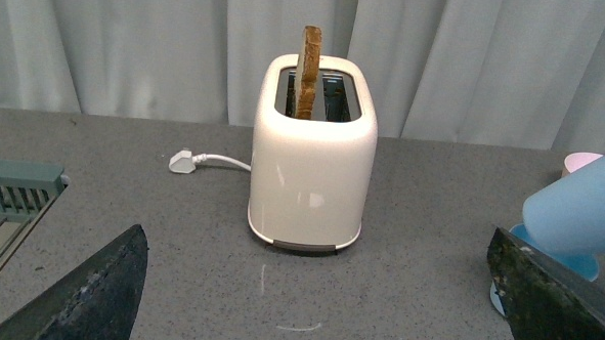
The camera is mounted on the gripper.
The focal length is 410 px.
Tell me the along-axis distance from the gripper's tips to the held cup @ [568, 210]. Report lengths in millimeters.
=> 193
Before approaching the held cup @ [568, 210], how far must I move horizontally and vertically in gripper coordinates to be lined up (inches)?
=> right: 9.1 and down: 5.2
